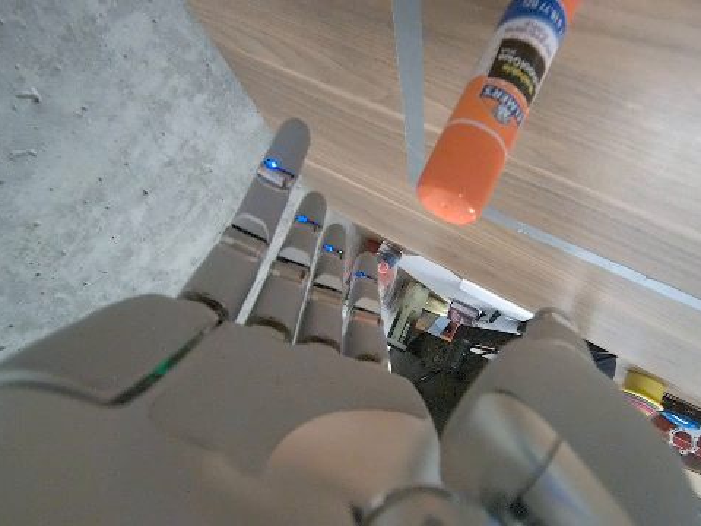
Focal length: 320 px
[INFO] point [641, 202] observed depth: 19.5 centimetres
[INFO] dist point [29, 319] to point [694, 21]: 47.2 centimetres
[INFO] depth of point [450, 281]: 80.8 centimetres
